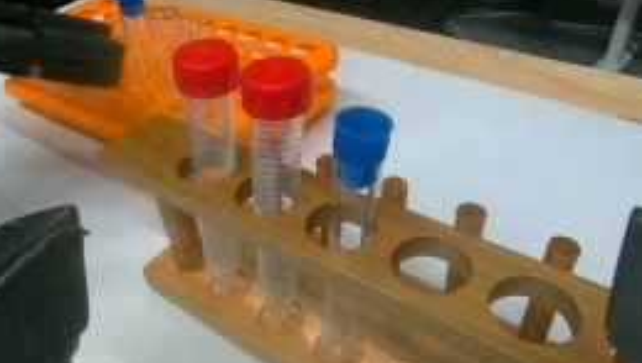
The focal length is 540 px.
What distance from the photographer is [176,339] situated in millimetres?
239

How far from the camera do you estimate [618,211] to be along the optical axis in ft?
0.95

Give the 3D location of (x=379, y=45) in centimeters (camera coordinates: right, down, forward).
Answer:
(5.2, -12.4, 49.9)

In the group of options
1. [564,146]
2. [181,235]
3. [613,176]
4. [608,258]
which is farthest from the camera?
[564,146]

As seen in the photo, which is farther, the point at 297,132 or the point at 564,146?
the point at 564,146

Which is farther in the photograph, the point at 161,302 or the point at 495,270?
the point at 161,302

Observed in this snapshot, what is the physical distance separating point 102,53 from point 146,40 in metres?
0.04

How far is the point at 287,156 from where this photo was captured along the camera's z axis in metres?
0.17

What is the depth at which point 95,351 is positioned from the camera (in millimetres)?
236

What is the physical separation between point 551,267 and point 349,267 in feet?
0.18

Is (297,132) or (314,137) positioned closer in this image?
(297,132)

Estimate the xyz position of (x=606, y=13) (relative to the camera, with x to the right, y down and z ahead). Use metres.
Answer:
(0.986, -0.582, 1.930)

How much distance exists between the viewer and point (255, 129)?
16.1cm

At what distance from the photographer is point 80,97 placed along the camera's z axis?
33.7 centimetres

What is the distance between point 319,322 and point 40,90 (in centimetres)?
28.2

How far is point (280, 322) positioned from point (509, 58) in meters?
0.34

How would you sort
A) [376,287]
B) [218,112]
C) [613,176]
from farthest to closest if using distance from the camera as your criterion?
[613,176] → [218,112] → [376,287]

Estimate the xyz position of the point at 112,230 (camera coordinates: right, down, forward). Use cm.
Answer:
(-11.9, 2.8, 29.7)

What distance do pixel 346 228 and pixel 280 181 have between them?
0.085ft

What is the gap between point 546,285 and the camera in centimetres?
15.0

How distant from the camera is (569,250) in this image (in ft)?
0.57

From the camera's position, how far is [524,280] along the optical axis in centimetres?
15.1

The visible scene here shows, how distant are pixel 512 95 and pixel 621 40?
4.545ft
